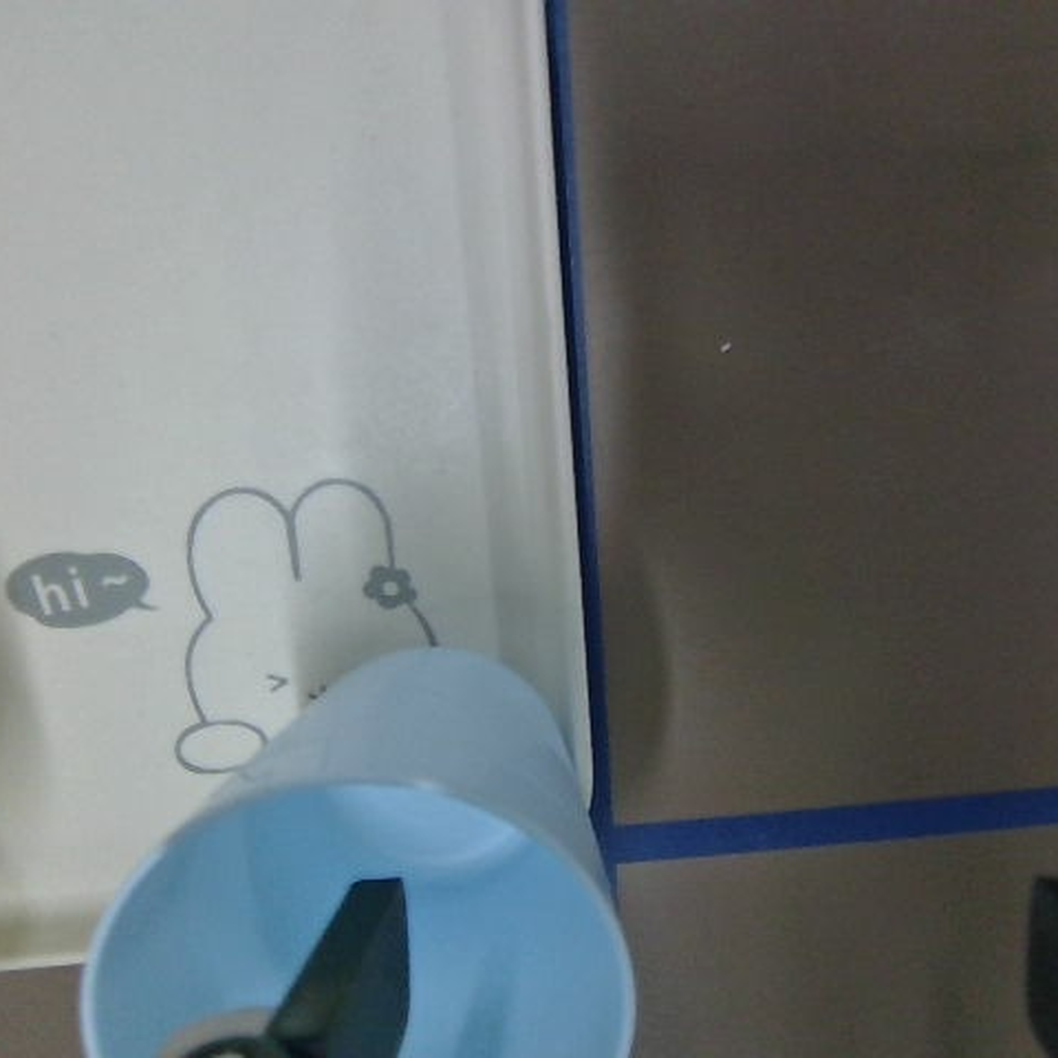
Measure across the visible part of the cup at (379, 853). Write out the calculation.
True size ≈ 6.8 cm
Endpoints: (155, 853), (598, 853)
Apparent size = 598 − 155 = 443 px
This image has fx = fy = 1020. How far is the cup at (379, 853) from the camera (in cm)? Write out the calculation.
Distance = focal length × true size ÷ apparent size = 1020 × 6.8 ÷ 443 = 15.7 cm
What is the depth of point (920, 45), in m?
0.203
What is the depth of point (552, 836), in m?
0.147
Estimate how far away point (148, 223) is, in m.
0.197
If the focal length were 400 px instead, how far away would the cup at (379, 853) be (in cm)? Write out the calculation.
Distance = focal length × true size ÷ apparent size = 400 × 6.8 ÷ 443 = 6.1 cm
